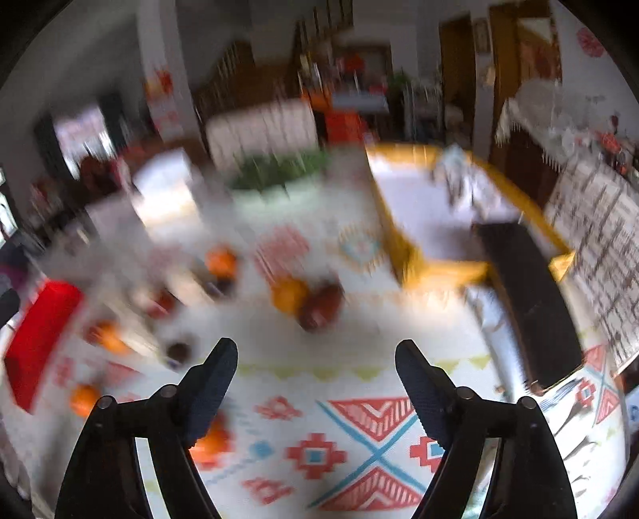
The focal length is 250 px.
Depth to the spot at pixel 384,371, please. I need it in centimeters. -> Looks like 16.4 cm.
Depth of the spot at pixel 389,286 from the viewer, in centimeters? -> The depth is 22.2 cm.
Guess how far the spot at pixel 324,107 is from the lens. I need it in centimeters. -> 207.3 cm from the camera.
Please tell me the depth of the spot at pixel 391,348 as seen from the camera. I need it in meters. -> Around 0.177 m.
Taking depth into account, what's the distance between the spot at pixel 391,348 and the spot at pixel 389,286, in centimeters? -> They're about 6.5 cm apart.
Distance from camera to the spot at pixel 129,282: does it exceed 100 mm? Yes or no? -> yes
